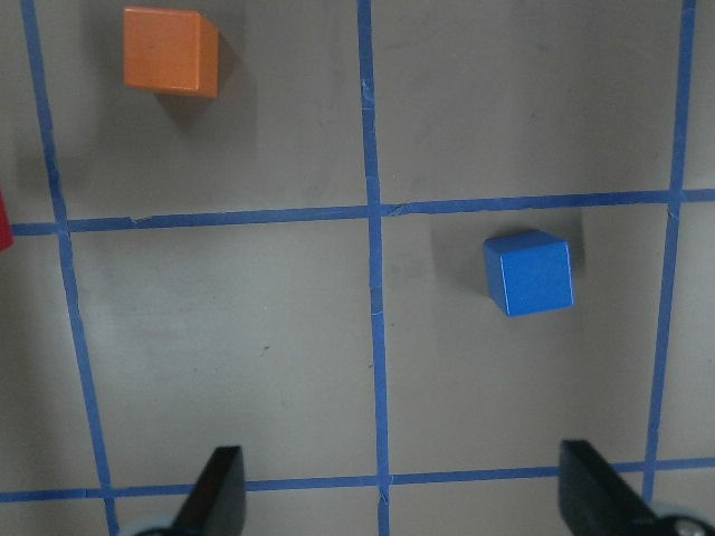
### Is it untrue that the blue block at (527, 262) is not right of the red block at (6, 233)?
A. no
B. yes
B

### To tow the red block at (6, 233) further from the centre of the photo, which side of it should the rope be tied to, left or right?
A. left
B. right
A

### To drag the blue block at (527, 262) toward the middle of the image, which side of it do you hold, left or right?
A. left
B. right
A

